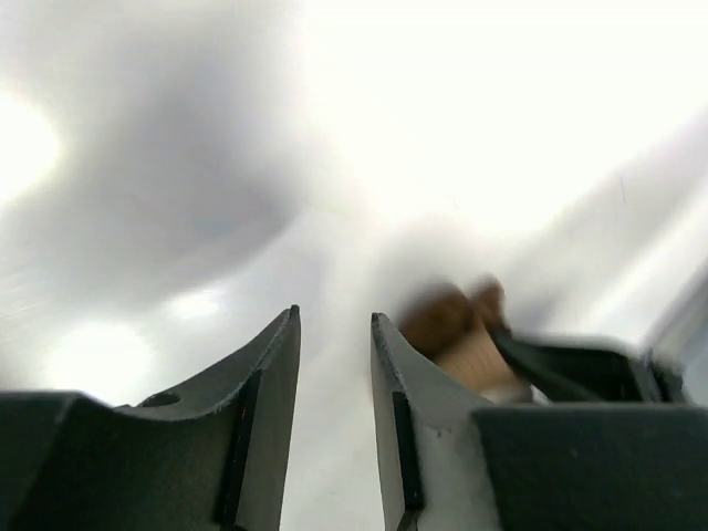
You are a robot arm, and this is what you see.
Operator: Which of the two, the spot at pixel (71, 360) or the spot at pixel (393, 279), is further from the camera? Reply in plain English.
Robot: Between the spot at pixel (71, 360) and the spot at pixel (393, 279), the object deeper in the scene is the spot at pixel (393, 279).
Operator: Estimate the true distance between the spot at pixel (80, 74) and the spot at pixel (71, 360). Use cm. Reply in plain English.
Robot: The spot at pixel (71, 360) lies at a distance from the spot at pixel (80, 74) of about 10.6 cm.
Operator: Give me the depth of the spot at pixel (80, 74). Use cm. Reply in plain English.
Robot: Relative to the camera, the spot at pixel (80, 74) sits at a depth of 14.6 cm.
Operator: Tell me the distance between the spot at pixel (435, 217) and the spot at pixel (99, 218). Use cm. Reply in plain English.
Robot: The spot at pixel (99, 218) lies at a distance from the spot at pixel (435, 217) of about 16.2 cm.
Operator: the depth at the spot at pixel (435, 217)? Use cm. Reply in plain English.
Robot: Measured from the camera, the spot at pixel (435, 217) is 24.0 cm away.
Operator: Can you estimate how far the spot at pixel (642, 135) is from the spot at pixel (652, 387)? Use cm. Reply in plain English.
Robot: Measured point to point, the spot at pixel (652, 387) and the spot at pixel (642, 135) are 19.9 cm apart.
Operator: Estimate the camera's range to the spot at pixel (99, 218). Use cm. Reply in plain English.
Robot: The spot at pixel (99, 218) is at a depth of 16.0 cm.
